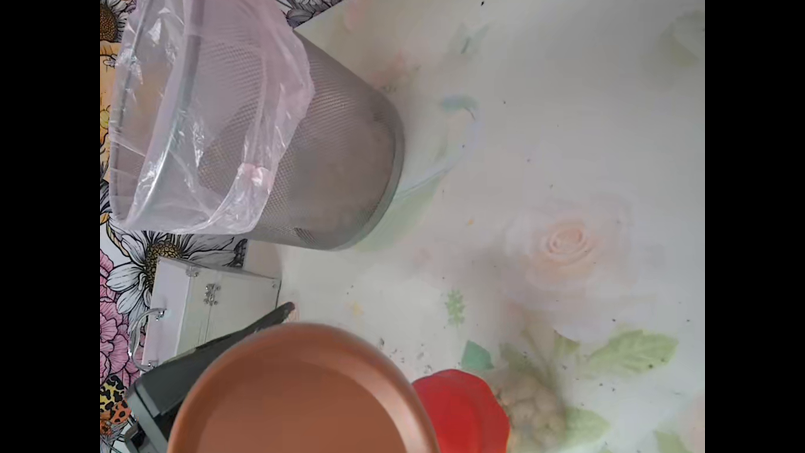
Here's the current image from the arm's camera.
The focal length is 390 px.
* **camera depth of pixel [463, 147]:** 467mm.
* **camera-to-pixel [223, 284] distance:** 537mm.
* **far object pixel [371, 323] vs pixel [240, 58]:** Pixel [371, 323].
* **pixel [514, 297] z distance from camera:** 400mm.
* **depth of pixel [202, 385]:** 94mm.
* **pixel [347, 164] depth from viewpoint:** 445mm.
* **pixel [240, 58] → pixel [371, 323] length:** 313mm.
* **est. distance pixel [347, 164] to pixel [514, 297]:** 209mm.
